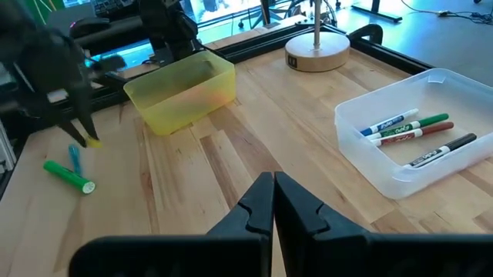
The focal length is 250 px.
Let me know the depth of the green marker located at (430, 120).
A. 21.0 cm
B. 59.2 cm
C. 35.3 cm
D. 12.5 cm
C
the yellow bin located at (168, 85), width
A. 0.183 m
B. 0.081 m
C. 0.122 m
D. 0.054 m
A
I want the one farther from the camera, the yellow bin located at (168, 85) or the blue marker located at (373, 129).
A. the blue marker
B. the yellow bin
B
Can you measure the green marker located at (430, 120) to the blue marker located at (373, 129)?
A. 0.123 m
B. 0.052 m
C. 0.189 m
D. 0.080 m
D
